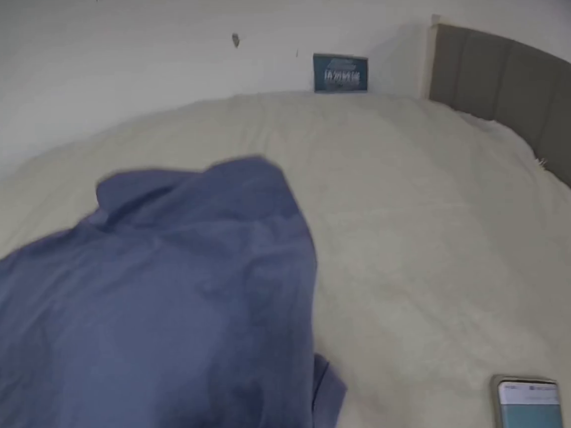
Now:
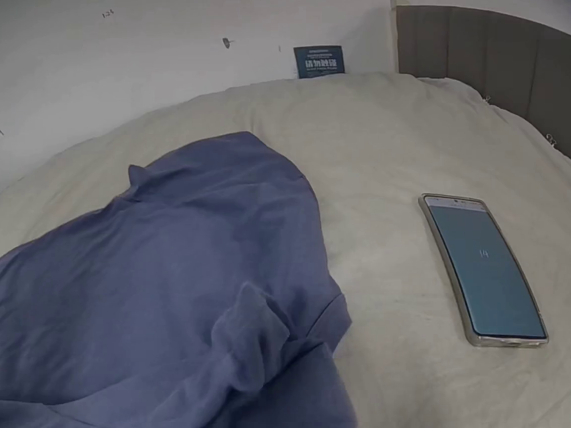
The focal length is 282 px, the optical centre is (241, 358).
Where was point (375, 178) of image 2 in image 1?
[444, 338]
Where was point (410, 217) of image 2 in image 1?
out of view
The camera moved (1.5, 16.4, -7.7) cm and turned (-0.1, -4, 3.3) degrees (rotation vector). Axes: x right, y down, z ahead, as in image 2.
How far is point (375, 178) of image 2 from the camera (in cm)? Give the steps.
Match in image 1: (444, 338)
Lens distortion: too large to triangulate
Depth ≈ 23.5 cm
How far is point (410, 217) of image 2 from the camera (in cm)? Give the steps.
Match in image 1: out of view, so can't triangulate
Depth ≈ 20.5 cm
